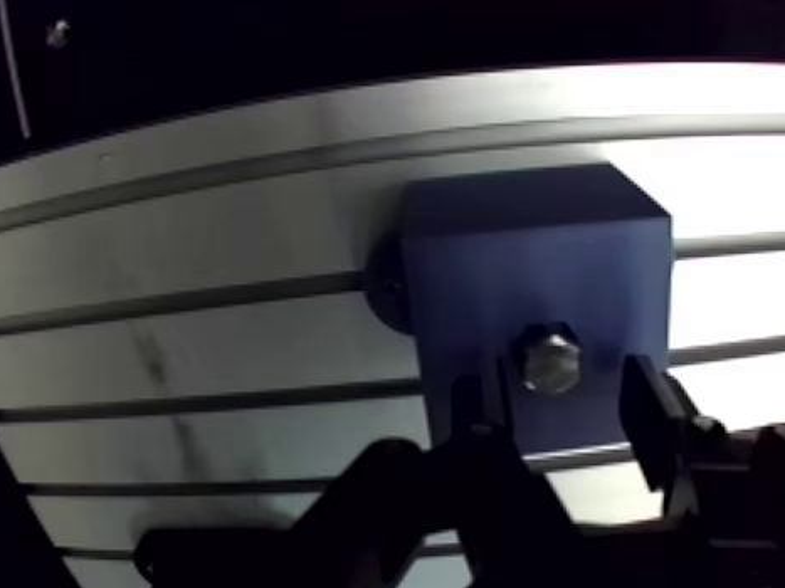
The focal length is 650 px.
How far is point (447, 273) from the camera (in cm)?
17.3
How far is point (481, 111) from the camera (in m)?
0.221
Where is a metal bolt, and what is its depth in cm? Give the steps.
Position in the image: (552, 353)
Endpoints: (523, 362), (580, 362)
Span in the image = 580 - 523 = 57 px
Real span ≈ 1.6 cm
Depth = focal length × real span / span in the image = 650 × 1.6 / 57 = 18.2 cm
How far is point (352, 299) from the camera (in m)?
0.253
